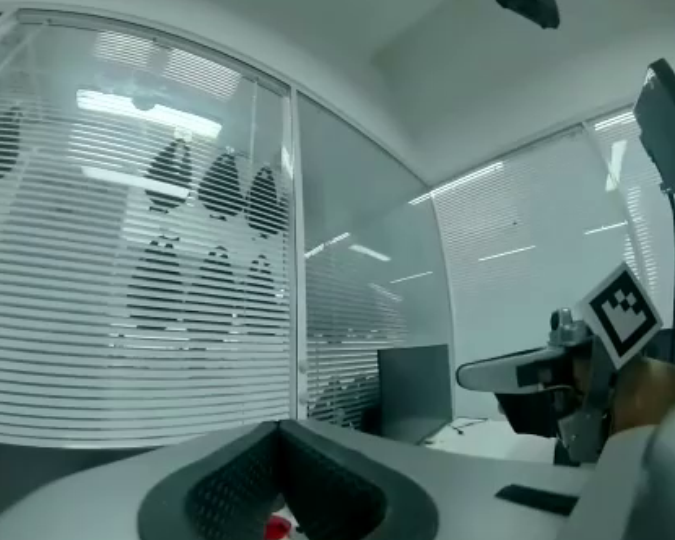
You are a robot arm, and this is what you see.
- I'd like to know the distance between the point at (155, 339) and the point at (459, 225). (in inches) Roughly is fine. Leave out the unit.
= 72
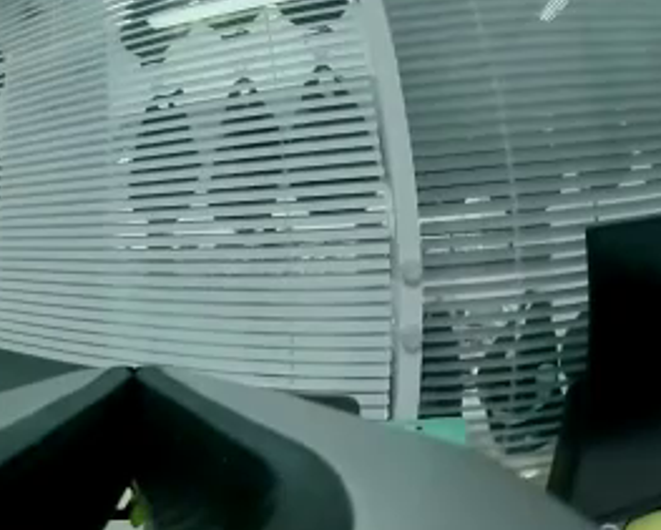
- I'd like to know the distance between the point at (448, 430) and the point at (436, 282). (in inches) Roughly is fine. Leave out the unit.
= 8
